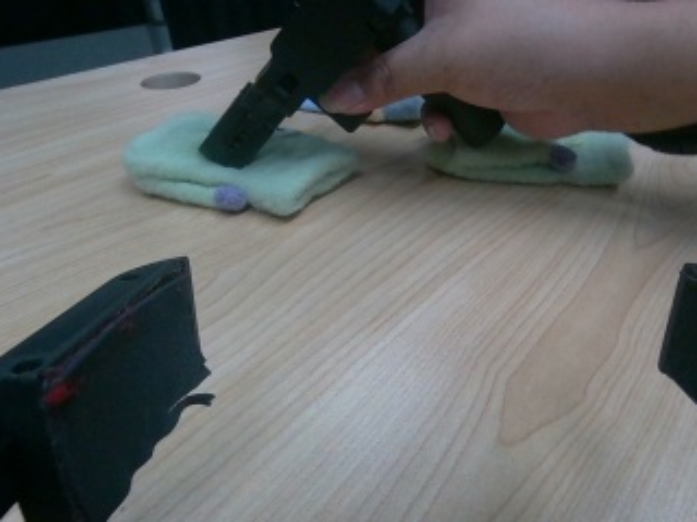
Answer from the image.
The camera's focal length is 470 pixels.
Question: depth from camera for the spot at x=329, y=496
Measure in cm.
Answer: 12.8 centimetres

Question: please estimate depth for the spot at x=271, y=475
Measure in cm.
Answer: 13.4 centimetres

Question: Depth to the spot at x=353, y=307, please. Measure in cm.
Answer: 18.6 centimetres

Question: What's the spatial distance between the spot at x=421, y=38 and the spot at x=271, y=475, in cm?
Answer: 17.6 centimetres

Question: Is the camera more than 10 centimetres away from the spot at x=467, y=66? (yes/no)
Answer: yes

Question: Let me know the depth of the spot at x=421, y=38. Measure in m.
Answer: 0.198 metres

